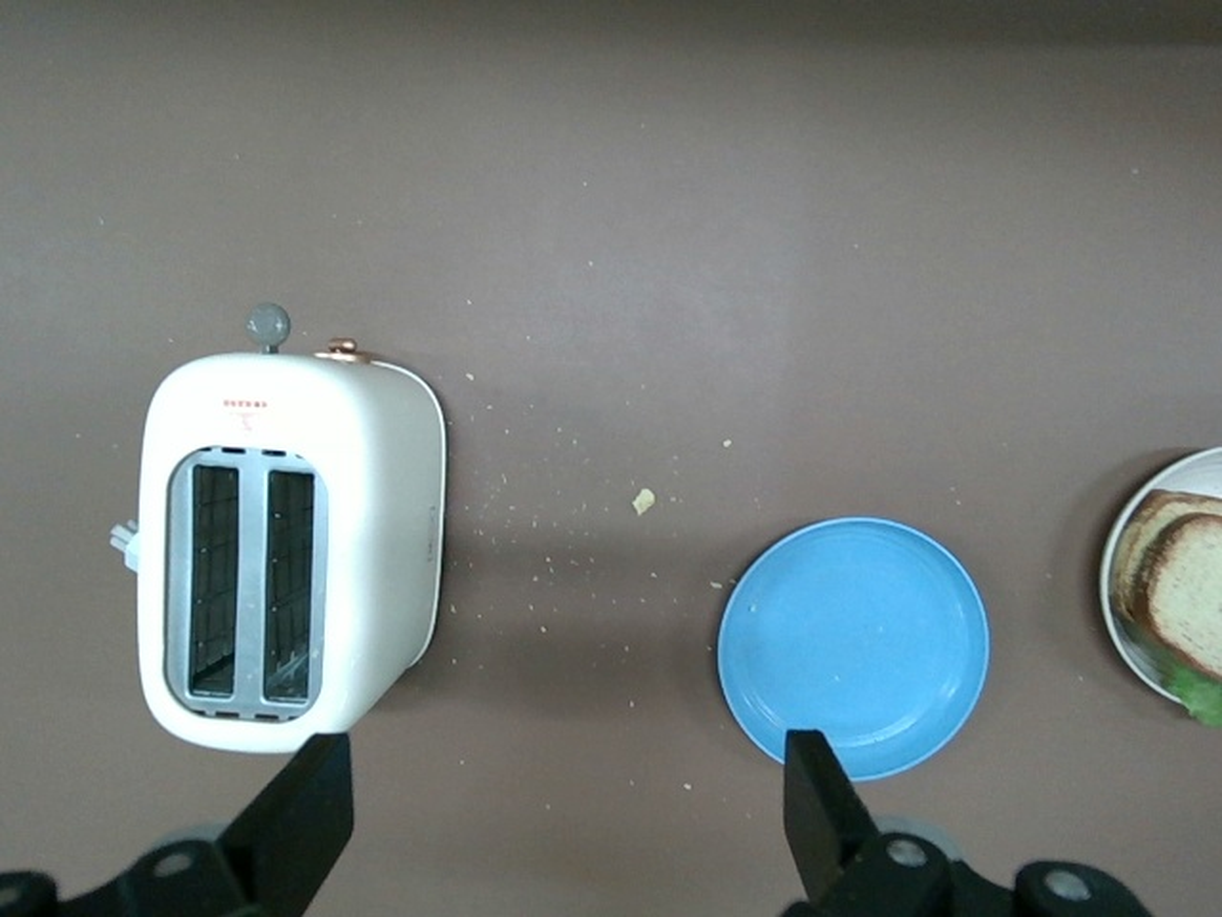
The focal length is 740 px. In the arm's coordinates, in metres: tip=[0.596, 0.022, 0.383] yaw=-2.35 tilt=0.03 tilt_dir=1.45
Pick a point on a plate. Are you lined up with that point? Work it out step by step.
Plate: at (854, 625)
Where the gripper would land: (617, 494)
Error right in the picture ≈ 0.175 m
Error up in the picture ≈ -0.101 m
Picture right, in the arm's axes = (cos(yaw), sin(yaw)) = (cos(-2.35), sin(-2.35)) = (-0.703, -0.711)
Picture up, in the arm's axes = (-sin(yaw), cos(yaw)) = (0.711, -0.703)
Move = error right · picture right + error up · picture up = 0.175 · (-0.703, -0.711) + (-0.101) · (0.711, -0.703) = (-0.195, -0.053) m
Target = tip + move = (0.596, 0.022) + (-0.195, -0.053) = (0.401, -0.031) m
Distance to move = √((-0.195)² + (-0.053)²) = 0.202 m
Lined up (within 0.02 m)? 0.202 ≥ 0.02, so no
